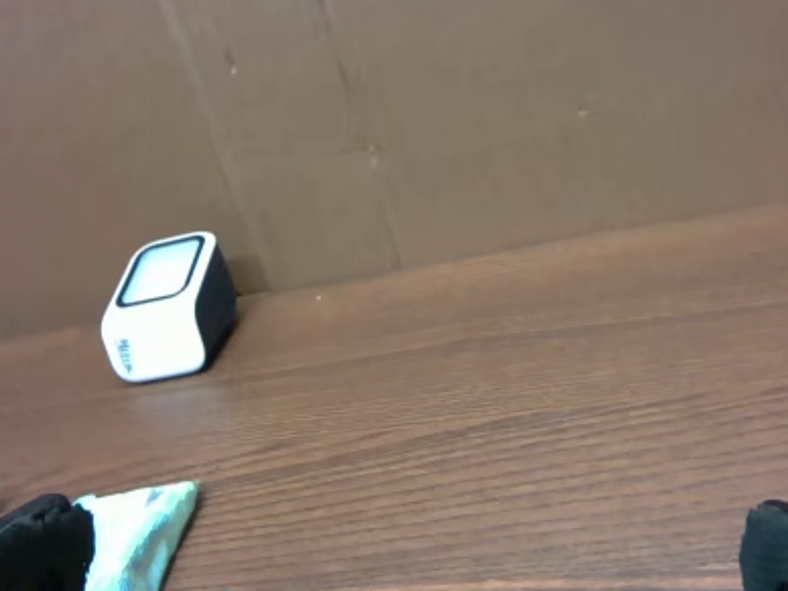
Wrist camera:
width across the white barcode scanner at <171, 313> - 12.0 centimeters
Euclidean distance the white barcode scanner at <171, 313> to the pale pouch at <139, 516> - 21.0 centimeters
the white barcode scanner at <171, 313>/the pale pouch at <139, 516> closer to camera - The pale pouch
